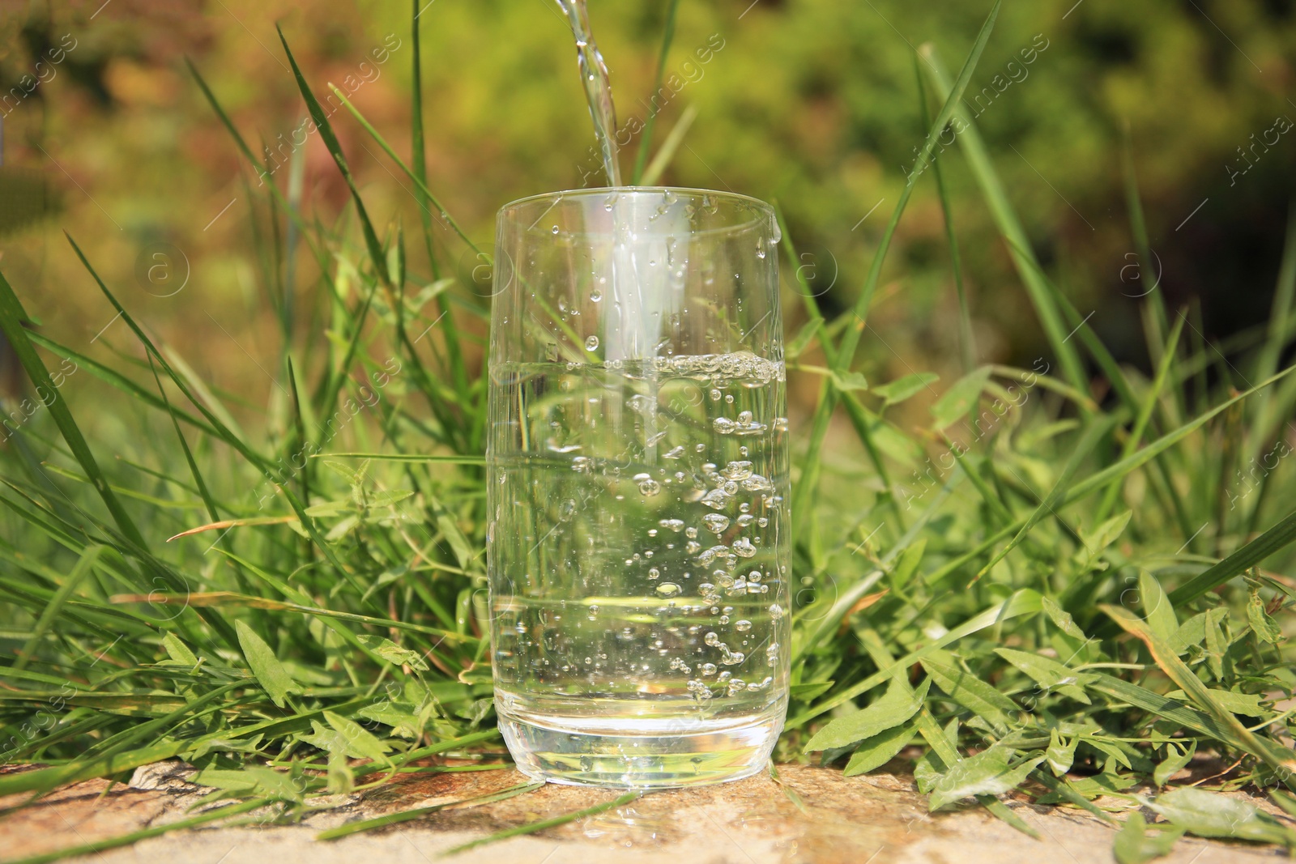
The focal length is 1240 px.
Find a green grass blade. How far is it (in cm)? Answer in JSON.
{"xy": [1008, 227], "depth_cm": 37.5}
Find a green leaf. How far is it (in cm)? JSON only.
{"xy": [871, 718], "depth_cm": 27.7}
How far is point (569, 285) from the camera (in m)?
0.28
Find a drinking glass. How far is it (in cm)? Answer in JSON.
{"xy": [637, 488], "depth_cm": 27.4}
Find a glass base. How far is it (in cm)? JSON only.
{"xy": [639, 749], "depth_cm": 27.1}
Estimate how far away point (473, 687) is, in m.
0.30
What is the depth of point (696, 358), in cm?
27.6
